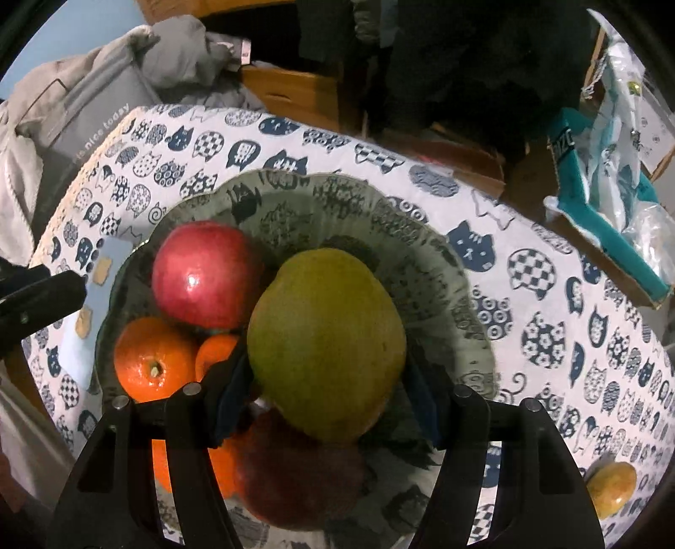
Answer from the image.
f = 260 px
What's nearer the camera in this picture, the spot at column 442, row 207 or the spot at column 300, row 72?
The spot at column 442, row 207
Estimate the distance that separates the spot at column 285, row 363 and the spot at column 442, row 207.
About 15.3 cm
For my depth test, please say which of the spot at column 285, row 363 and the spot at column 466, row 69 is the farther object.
The spot at column 466, row 69
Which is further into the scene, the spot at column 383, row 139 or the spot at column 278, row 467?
The spot at column 383, row 139
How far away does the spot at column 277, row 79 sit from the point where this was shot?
About 55.1 cm
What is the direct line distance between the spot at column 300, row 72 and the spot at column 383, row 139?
About 27.8 cm
